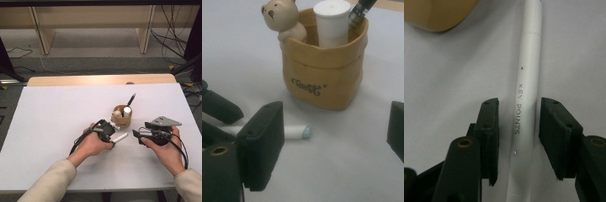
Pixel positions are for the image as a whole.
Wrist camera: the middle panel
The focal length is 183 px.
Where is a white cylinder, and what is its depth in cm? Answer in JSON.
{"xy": [331, 21], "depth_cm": 12.7}
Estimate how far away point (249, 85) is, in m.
0.231
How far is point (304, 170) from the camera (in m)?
0.155
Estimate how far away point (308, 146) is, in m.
0.169
